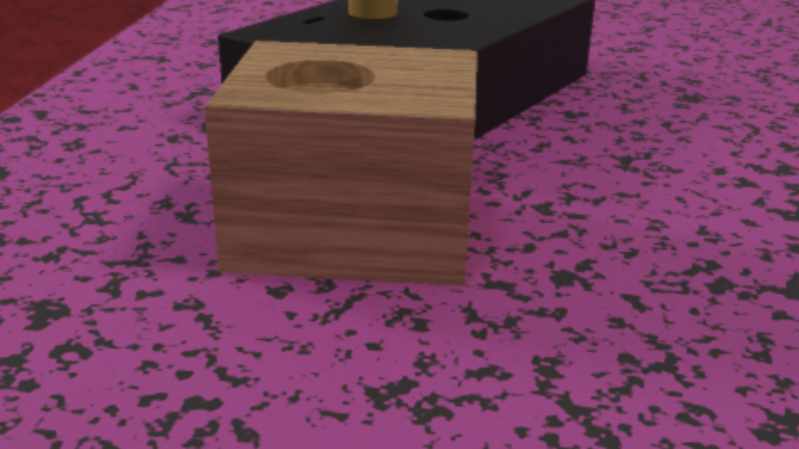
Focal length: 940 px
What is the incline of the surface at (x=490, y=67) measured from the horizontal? around 90 degrees
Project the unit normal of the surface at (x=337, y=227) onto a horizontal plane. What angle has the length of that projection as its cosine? around 0 degrees
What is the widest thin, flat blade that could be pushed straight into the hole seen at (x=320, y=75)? around 2.9 cm
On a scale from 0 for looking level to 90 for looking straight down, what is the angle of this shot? around 26 degrees
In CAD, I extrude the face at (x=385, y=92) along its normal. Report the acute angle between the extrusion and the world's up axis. around 0 degrees
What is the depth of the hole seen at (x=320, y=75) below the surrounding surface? around 0.7 cm
